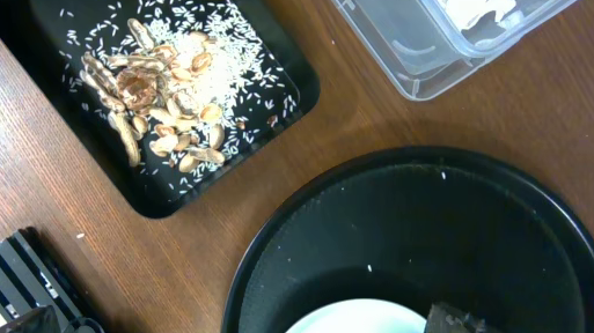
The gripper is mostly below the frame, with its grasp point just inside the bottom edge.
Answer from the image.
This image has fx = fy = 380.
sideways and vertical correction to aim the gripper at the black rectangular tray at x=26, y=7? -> left by 20.1 cm / up by 7.4 cm
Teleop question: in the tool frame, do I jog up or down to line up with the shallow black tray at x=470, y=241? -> down
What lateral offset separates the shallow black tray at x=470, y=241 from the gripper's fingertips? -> right by 21.4 cm
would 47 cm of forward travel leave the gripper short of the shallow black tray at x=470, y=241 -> no
